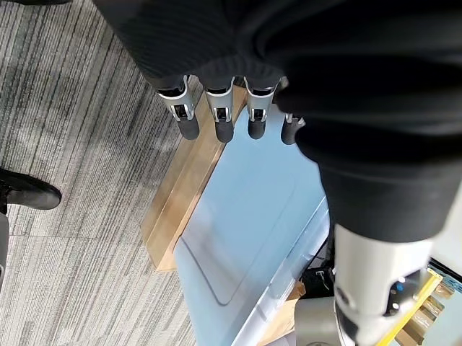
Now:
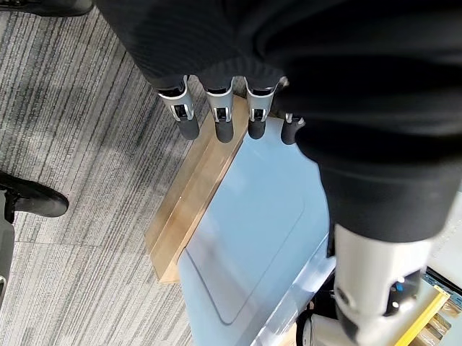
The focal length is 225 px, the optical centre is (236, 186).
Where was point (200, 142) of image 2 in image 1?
hidden
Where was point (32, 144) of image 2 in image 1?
[21, 136]
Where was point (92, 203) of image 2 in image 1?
[85, 195]
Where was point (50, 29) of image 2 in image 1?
[34, 18]
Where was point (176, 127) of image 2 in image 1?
[167, 118]
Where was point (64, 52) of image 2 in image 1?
[49, 42]
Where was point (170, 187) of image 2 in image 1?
[163, 178]
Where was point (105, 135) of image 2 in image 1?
[94, 126]
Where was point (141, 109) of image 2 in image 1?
[130, 98]
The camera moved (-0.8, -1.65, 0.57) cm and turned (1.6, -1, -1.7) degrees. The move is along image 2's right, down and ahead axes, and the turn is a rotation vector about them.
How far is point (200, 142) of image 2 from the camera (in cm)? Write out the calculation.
Match in image 1: hidden, so can't triangulate
Estimated depth ≈ 65.2 cm
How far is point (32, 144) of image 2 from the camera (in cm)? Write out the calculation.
Match in image 1: (21, 136)
Lens distortion: small
Without the rotation = (21, 136) rotated by (-1.6, 1, 1.7) degrees = (31, 137)
Shift in y = 137 - 144 = -7 px, too small to triangulate
Estimated depth ≈ 49.1 cm
